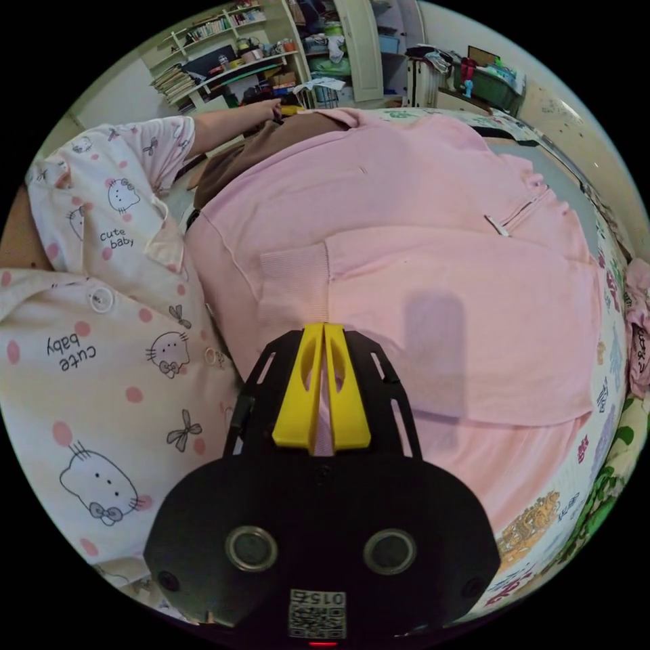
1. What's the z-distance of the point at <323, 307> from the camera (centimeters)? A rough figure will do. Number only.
19
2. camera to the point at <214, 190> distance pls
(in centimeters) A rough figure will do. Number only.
30
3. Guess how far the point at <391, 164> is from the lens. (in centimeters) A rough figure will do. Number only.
22
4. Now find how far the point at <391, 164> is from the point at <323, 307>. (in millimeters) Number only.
254
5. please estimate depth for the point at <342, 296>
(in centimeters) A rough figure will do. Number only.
19
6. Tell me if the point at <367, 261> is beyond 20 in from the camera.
No
